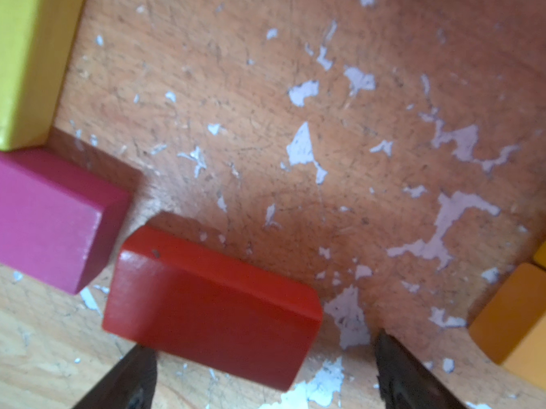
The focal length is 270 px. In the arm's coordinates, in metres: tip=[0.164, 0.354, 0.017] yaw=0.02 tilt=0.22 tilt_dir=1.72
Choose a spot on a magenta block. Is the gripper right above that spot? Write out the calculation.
Magenta block: pixel (0, 203)
Spot straight below the gripper: (268, 352)
Gap right in the image ≈ -0.070 m
Gap up in the image ≈ 0.052 m
Image right, in the arm's axes = (cos(yaw), sin(yaw)) = (cos(0.02), sin(0.02)) = (1.000, 0.020)
Image up, in the arm's axes = (-sin(yaw), cos(yaw)) = (-0.020, 1.000)
Move = gap right × image right + gap up × image up = -0.070 × (1.000, 0.020) + 0.052 × (-0.020, 1.000) = (-0.071, 0.051) m
Target = tip + move = (0.164, 0.354) + (-0.071, 0.051) = (0.093, 0.405) m
Length of the move = √((-0.071)² + 0.051²) = 0.087 m
Lined up (within 0.02 m)? 0.087 ≥ 0.02, so no
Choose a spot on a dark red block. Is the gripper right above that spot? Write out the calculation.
Dark red block: pixel (215, 305)
Spot straight below the gripper: (268, 352)
Gap right in the image ≈ -0.016 m
Gap up in the image ≈ 0.024 m
Image right, in the arm's axes = (cos(yaw), sin(yaw)) = (cos(0.02), sin(0.02)) = (1.000, 0.020)
Image up, in the arm's axes = (-sin(yaw), cos(yaw)) = (-0.020, 1.000)
Move = gap right × image right + gap up × image up = -0.016 × (1.000, 0.020) + 0.024 × (-0.020, 1.000) = (-0.016, 0.024) m
Target = tip + move = (0.164, 0.354) + (-0.016, 0.024) = (0.148, 0.378) m
Length of the move = √((-0.016)² + 0.024²) = 0.029 m
Lined up (within 0.02 m)? 0.029 ≥ 0.02, so no
